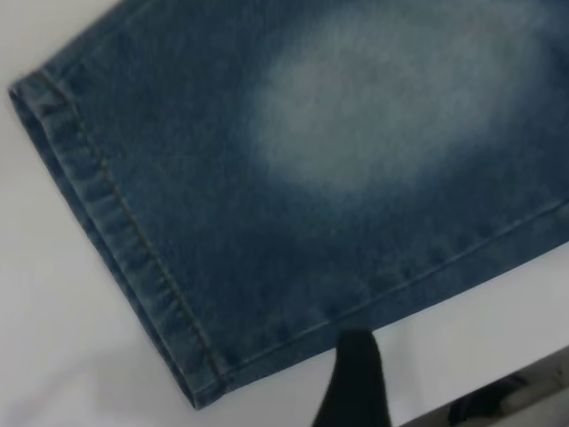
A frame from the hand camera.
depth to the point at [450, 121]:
0.28 m
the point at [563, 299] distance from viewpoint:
0.28 m
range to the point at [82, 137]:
0.27 m
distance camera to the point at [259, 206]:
0.27 m
